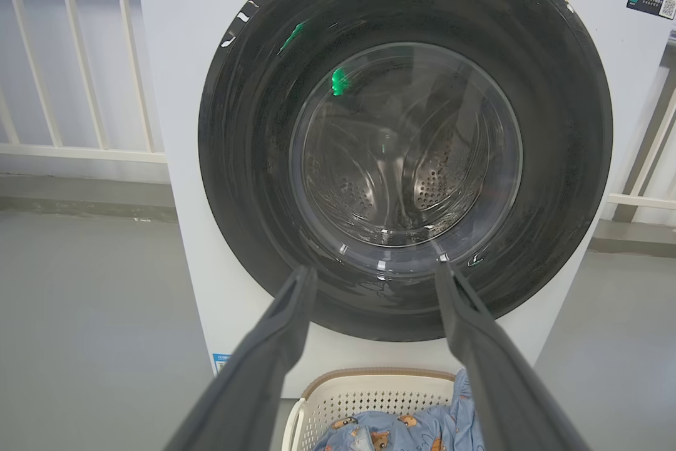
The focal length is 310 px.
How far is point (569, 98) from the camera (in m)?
0.308
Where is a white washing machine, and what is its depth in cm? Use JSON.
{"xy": [398, 132], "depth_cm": 38.2}
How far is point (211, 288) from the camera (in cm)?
42.5
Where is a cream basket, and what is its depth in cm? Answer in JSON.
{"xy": [395, 390], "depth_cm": 49.7}
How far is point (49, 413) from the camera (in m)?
0.482
